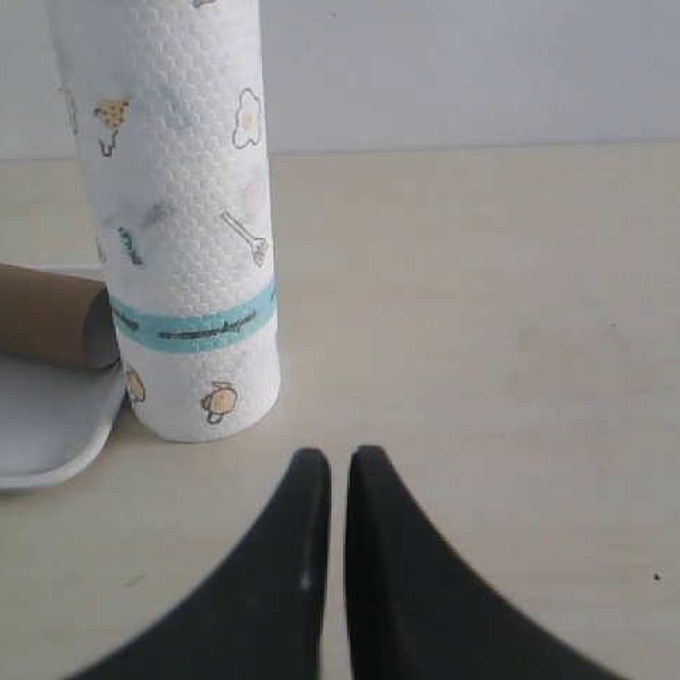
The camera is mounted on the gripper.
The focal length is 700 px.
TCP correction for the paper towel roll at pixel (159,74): left by 7 cm and up by 6 cm
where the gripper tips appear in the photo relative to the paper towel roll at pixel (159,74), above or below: below
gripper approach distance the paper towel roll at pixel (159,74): 18 cm
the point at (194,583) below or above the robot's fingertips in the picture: below
